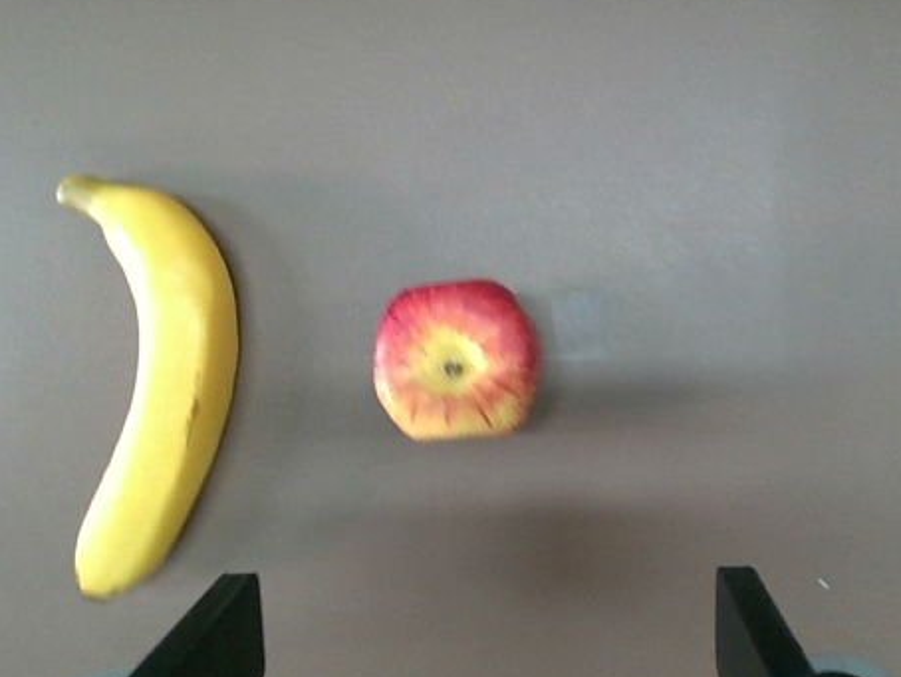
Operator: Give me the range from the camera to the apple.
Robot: That's 0.307 m.
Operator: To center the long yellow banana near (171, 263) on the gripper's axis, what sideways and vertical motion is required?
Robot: Shift 0.151 m to the left and 0.062 m up.
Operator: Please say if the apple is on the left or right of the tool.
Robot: left
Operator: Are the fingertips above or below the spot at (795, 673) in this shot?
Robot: In the shot, the fingertips are above the spot at (795, 673).
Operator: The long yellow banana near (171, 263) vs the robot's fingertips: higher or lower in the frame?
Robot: The long yellow banana near (171, 263) is higher in the frame.
